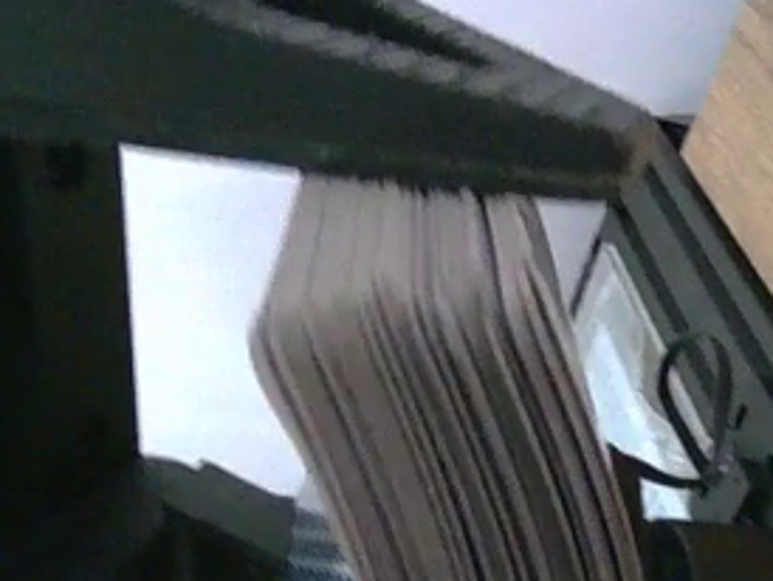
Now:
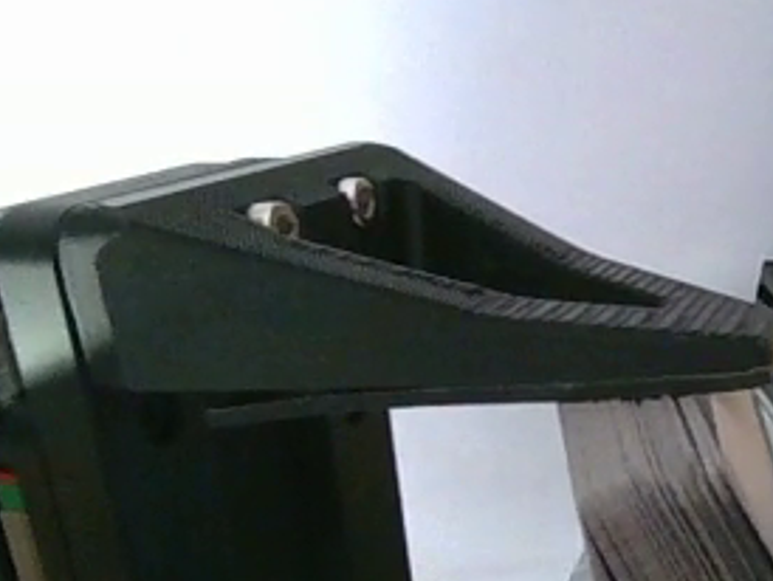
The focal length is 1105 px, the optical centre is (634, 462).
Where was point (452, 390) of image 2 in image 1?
[164, 107]
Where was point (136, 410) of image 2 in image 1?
out of view
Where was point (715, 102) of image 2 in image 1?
out of view
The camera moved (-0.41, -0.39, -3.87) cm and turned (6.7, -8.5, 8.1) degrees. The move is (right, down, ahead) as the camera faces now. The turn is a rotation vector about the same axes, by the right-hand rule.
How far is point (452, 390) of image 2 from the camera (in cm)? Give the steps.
Match in image 1: (164, 107)
Lens distortion: small
Without the rotation = (164, 107) rotated by (-6.7, 8.5, -8.1) degrees = (324, 312)
Disparity in x = 324 - 452 = -128 px
Pixels from centre = 324 - 634 = -310 px
Depth = (focal length × move right - pixels from centre × move ahead) / disparity = (1105 × (-0.41) - (-310) × (-3.87)) / (-128) = (-453.05 - 1199.7) / (-128) = -1652.75 / (-128) = 12.9 cm
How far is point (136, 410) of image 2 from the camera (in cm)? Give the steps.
Match in image 1: out of view, so can't triangulate
Depth by eye ≈ 13.3 cm
